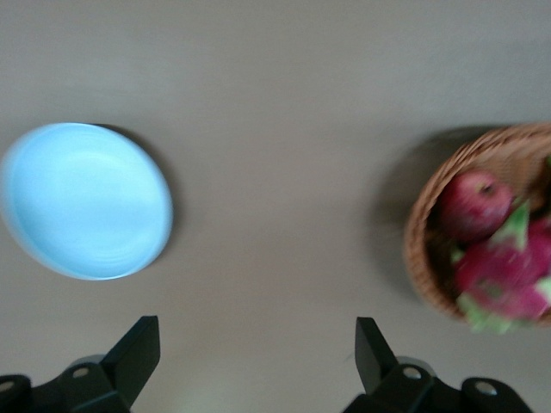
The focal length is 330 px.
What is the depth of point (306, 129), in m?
0.40
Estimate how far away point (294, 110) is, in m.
0.39
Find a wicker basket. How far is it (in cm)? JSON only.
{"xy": [513, 152], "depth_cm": 37.9}
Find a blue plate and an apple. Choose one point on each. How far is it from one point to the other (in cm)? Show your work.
Blue plate: at (87, 206), depth ~ 42.0 cm
Apple: at (475, 201), depth ~ 34.7 cm
Offset across the image ~ 44.9 cm
Depth offset = 42.0 - 34.7 = 7.3 cm
Straight-line distance = sqrt(offset across the image**2 + depth offset**2) = sqrt(44.9**2 + 7.3**2) = 45.5 cm
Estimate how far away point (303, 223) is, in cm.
43.5
